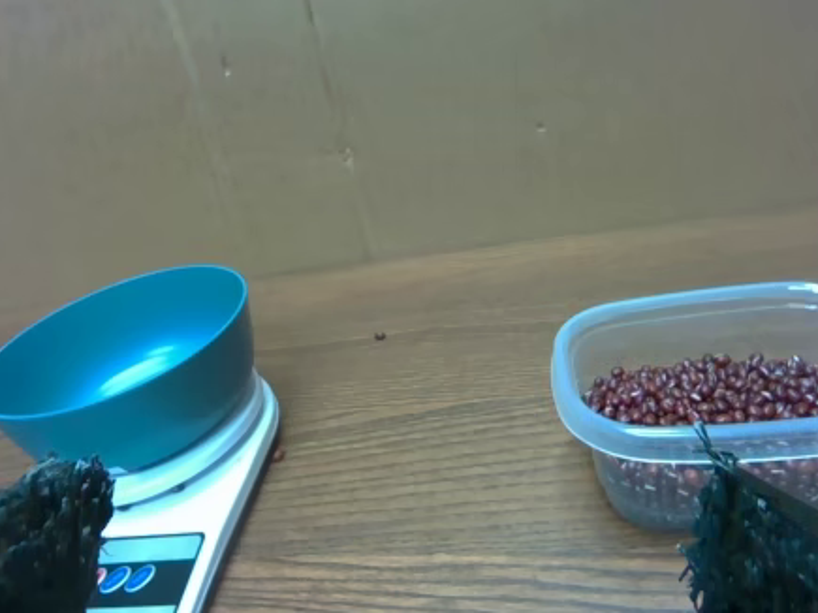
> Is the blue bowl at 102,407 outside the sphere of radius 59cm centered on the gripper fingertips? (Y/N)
N.
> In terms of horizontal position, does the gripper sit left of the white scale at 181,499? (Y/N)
N.
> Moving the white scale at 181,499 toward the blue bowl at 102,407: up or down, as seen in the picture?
up
